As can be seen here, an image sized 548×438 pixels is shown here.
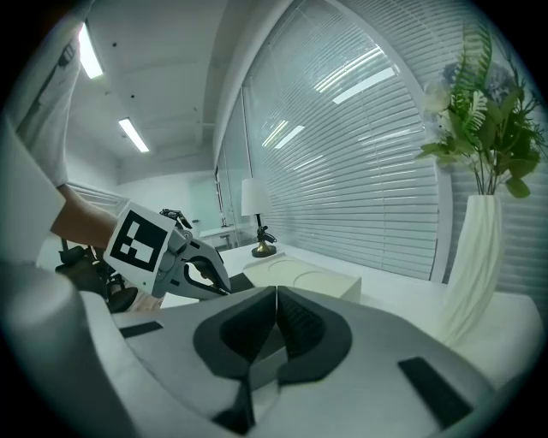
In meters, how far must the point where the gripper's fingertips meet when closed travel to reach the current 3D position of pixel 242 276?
0.241

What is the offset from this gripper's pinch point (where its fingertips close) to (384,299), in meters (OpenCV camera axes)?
(0.267, 0.137, 0.115)

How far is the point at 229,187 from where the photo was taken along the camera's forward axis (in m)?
2.198

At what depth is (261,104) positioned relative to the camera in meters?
0.773

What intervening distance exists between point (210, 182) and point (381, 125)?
439.9 cm

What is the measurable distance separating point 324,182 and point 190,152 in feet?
15.671

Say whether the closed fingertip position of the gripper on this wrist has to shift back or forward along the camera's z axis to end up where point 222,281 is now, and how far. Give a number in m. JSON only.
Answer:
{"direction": "forward", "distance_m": 0.090}

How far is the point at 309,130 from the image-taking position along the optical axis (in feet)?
1.616

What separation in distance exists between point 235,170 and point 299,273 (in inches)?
67.24

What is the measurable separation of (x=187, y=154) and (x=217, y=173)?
136.5cm

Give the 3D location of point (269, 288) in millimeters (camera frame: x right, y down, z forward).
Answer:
(-5, 57, 100)

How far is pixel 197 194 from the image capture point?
370.5 cm

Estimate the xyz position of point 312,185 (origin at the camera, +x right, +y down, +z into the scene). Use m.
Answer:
(0.168, -0.155, 0.551)

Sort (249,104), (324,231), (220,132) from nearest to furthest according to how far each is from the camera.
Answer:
(324,231) < (249,104) < (220,132)

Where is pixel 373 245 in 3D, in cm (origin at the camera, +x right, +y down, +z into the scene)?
(32.1, 8.2, 35.8)

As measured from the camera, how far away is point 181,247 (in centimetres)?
14.6

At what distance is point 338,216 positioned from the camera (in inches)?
18.33

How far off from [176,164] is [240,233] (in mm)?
3616

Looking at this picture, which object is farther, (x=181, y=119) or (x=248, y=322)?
(x=181, y=119)

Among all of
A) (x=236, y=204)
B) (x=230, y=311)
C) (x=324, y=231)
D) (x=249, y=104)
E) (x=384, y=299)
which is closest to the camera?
(x=230, y=311)

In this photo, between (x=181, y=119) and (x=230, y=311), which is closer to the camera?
(x=230, y=311)

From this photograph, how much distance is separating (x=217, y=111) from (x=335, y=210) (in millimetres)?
3376

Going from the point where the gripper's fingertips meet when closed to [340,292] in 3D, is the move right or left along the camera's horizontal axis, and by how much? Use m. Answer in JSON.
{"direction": "right", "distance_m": 0.113}

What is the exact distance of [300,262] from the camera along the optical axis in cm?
32.3

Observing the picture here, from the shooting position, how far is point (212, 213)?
3.881 metres

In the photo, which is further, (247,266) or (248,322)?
(247,266)

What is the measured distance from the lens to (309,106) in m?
0.454
